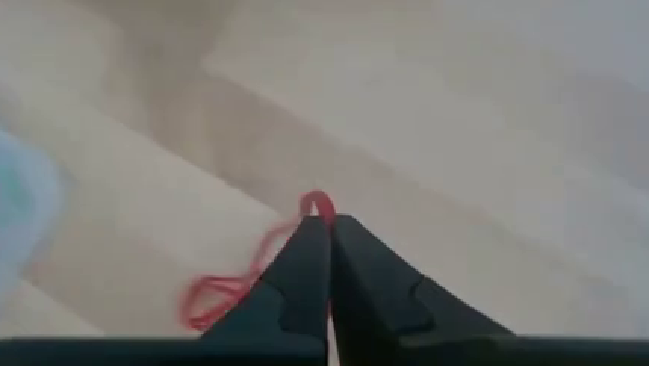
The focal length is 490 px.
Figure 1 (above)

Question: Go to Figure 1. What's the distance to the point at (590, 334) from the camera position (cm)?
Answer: 23.9 cm

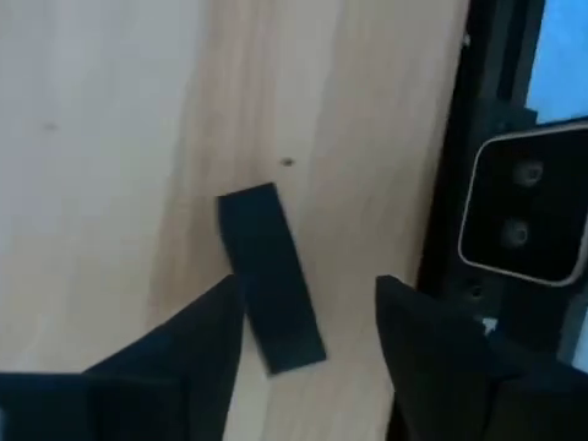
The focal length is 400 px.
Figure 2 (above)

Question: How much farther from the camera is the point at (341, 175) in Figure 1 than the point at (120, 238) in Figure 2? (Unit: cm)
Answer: 12.1 cm

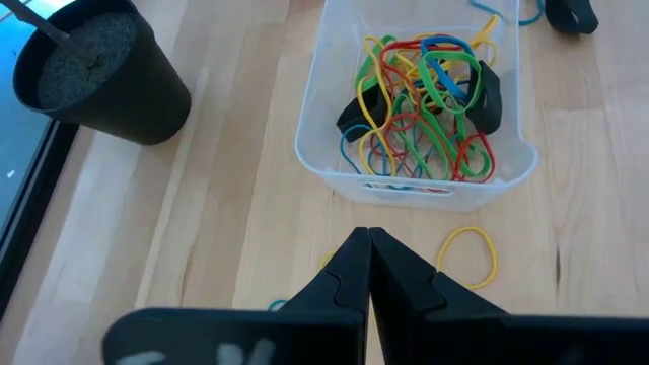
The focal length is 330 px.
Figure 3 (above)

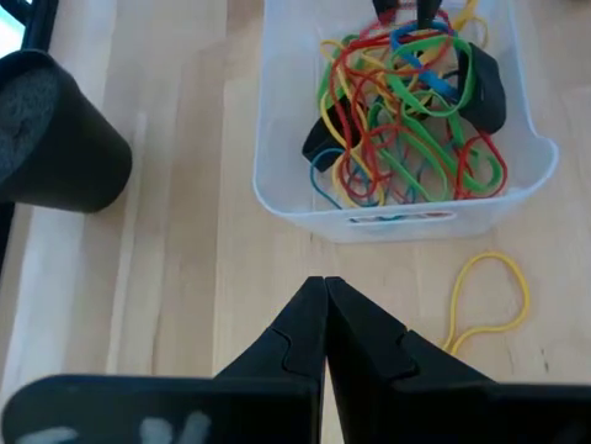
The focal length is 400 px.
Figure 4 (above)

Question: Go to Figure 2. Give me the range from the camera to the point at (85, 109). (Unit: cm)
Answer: 12.3 cm

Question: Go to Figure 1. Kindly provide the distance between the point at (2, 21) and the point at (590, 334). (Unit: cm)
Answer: 34.4 cm

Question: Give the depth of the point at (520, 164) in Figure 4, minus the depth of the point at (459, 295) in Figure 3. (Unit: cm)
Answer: 18.6 cm

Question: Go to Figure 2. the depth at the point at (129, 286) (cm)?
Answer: 12.8 cm

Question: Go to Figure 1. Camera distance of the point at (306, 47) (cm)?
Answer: 26.0 cm

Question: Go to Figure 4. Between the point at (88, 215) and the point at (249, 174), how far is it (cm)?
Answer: 16.4 cm

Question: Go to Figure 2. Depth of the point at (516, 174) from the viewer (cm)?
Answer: 12.2 cm

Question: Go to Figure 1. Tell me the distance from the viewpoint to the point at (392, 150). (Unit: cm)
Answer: 25.1 cm

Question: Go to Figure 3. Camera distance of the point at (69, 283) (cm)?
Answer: 31.1 cm

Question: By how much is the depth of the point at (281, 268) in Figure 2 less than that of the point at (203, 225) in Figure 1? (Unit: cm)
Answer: 12.0 cm

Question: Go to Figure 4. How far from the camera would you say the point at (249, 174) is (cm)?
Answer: 31.4 cm

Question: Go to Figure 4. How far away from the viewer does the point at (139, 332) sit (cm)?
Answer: 30.1 cm

